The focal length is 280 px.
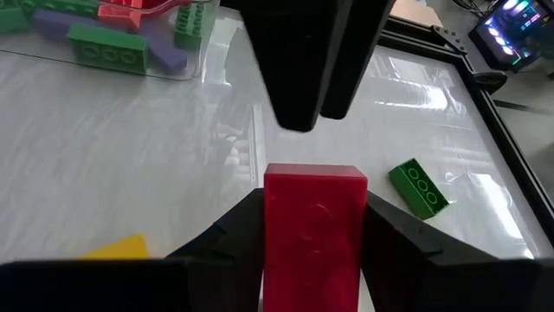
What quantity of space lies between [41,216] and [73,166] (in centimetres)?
4.3

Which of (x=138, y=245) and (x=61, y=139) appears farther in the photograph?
(x=61, y=139)

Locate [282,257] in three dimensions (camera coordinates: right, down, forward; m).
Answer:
(0.002, 0.033, 0.090)

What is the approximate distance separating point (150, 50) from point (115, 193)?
0.15 meters

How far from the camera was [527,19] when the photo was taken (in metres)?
2.98

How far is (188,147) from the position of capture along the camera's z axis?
272 millimetres

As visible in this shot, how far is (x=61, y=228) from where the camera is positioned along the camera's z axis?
207 millimetres

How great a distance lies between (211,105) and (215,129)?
0.03m

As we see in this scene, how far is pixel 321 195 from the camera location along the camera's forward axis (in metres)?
0.09

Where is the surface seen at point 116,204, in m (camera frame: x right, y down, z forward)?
(-0.131, 0.039, 0.227)

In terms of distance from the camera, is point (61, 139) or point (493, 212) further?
point (493, 212)

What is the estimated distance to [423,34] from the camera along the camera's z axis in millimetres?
532

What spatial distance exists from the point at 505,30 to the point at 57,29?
4.24m

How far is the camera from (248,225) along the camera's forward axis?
7.5 centimetres

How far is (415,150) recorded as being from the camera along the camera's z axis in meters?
0.37

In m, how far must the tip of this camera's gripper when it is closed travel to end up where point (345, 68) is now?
0.06

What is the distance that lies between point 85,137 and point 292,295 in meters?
0.24

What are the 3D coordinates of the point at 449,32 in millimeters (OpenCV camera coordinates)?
(349, -249, 560)

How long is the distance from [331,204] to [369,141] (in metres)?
0.29

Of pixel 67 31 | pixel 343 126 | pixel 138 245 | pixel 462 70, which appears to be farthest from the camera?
pixel 462 70

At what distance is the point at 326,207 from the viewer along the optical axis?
3.43 inches

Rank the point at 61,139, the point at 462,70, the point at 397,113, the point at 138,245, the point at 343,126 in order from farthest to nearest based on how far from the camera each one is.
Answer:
the point at 462,70, the point at 397,113, the point at 343,126, the point at 61,139, the point at 138,245

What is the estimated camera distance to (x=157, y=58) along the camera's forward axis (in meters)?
0.29

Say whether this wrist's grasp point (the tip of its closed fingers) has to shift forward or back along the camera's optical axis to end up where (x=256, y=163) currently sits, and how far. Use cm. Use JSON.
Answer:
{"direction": "forward", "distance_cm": 17.8}

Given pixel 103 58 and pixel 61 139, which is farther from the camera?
pixel 103 58

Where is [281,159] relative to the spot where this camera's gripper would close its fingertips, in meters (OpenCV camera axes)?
(-0.005, -0.016, 0.191)

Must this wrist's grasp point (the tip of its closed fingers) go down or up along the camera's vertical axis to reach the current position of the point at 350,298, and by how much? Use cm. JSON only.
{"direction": "down", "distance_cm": 2.8}
